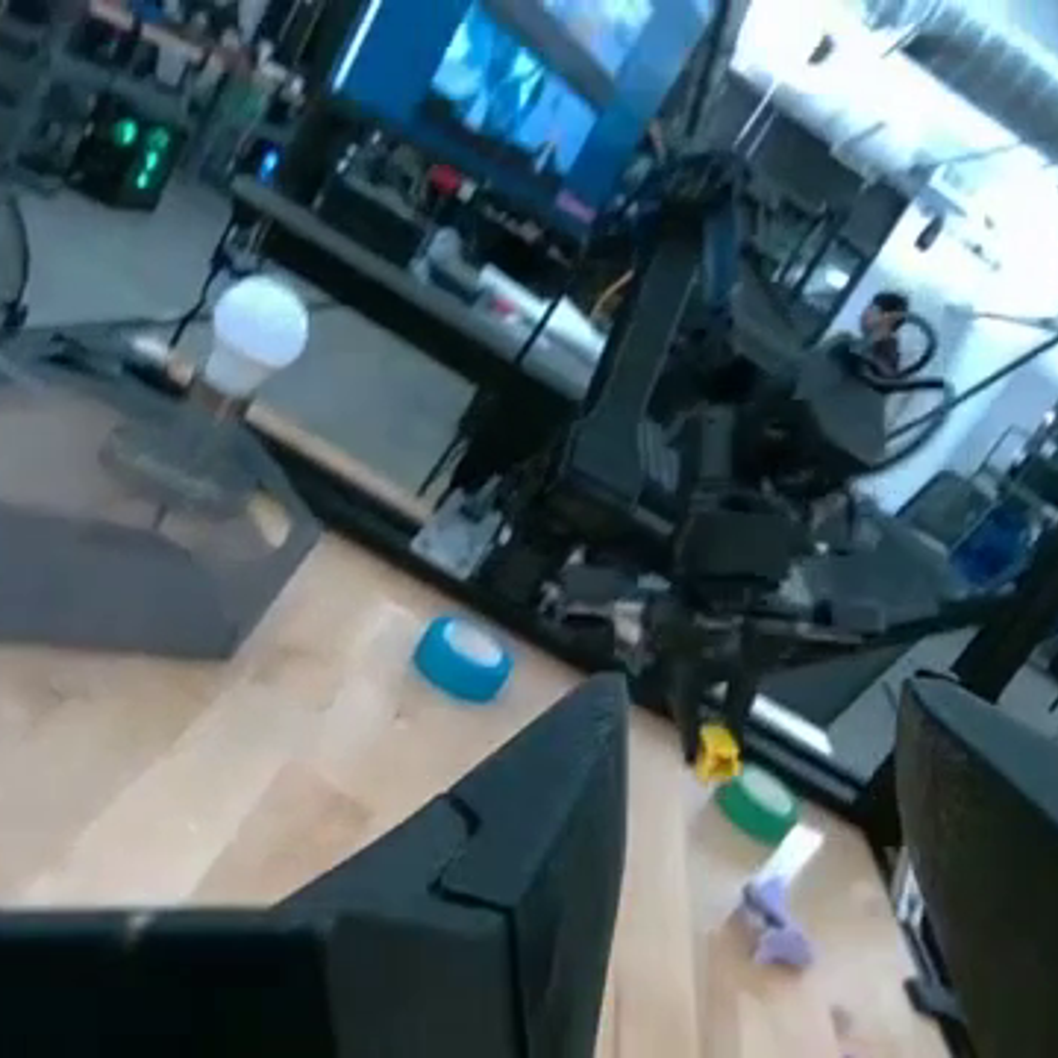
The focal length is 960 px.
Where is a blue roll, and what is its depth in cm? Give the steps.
Position in the image: (462, 656)
Edges: (422, 635), (505, 685)
Size in the image = sqrt((505 - 422)^2 + (685 - 635)^2) = 97 px
Real size ≈ 6.2 cm
Distance = focal length * real size / size in the image = 960 * 6.2 / 97 = 61.4 cm
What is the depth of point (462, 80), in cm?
105.5
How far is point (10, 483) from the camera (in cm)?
52.1
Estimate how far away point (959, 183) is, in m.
4.79
